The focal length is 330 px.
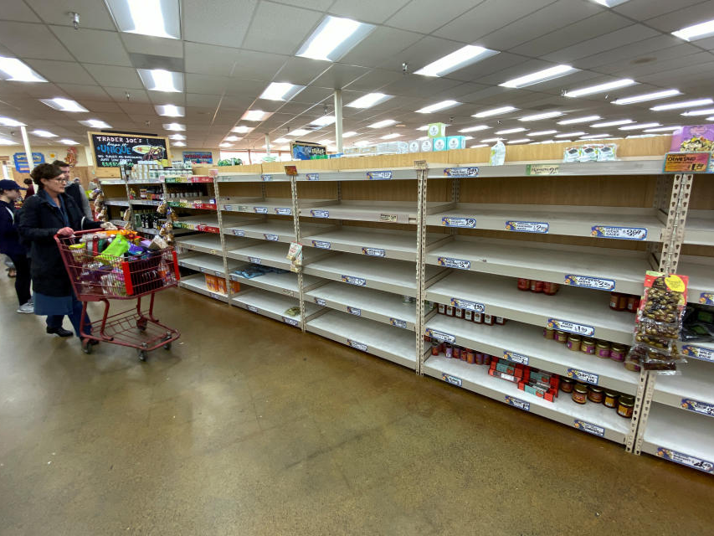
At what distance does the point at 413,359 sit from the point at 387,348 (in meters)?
0.25

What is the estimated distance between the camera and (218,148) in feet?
57.2

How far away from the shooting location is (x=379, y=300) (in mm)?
3036

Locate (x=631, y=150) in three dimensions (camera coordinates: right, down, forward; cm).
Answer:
(143, -61, 168)

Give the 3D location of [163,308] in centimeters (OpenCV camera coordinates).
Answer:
(-250, 53, 428)

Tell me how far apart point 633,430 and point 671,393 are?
0.32 meters

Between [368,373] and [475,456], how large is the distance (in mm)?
1050

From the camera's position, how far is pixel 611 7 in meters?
3.69

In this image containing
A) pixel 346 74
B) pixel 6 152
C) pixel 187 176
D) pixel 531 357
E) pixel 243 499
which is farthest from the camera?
pixel 6 152

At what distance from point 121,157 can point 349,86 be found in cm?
449

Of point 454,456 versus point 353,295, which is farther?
point 353,295

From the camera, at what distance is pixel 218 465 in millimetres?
1885

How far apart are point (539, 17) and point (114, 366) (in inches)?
234

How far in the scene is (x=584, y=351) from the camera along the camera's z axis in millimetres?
2039

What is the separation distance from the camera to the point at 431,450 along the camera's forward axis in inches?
75.5

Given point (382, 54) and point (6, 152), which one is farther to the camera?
point (6, 152)

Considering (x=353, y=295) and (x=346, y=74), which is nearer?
(x=353, y=295)

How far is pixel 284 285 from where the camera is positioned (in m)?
3.61

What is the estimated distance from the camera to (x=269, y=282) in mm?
3721

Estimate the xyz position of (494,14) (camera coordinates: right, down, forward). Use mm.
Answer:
(1636, -3009, 3862)

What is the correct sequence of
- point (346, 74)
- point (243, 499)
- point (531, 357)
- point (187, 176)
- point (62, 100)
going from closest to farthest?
1. point (243, 499)
2. point (531, 357)
3. point (187, 176)
4. point (346, 74)
5. point (62, 100)

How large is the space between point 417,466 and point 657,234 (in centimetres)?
168

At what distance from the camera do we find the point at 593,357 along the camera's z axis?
201 cm
